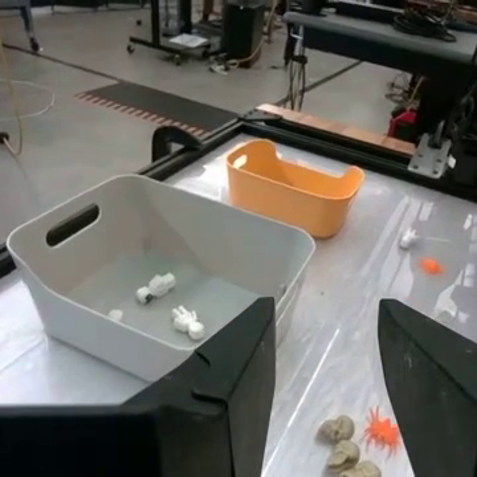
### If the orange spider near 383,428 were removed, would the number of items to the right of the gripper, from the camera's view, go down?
yes

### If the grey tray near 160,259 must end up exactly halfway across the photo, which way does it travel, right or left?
right

